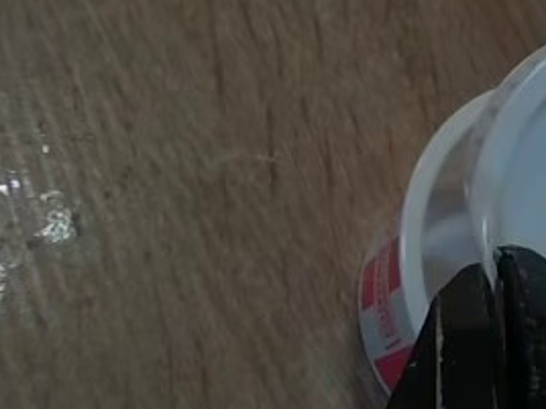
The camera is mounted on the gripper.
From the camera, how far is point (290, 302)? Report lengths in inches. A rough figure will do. 7 in
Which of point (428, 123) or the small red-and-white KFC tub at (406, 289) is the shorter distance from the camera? The small red-and-white KFC tub at (406, 289)
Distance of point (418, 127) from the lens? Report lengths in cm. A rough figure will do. 20 cm
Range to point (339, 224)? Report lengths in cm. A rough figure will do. 18 cm
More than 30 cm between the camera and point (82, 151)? Nope
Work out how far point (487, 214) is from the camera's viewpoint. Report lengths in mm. 110 mm
